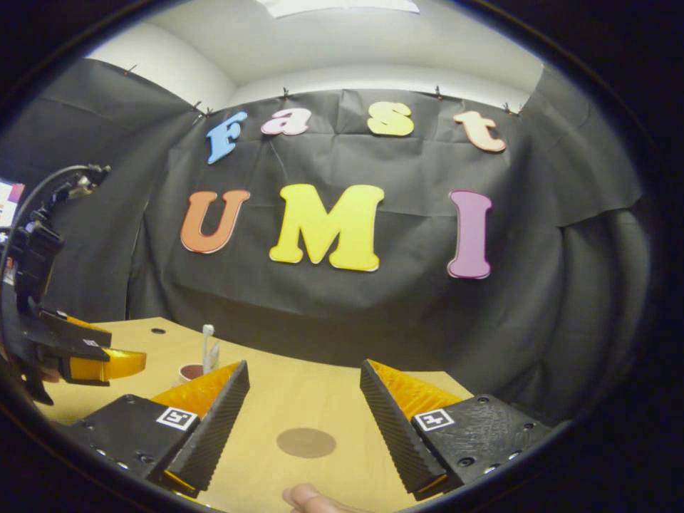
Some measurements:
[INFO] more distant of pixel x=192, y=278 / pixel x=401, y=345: pixel x=192, y=278
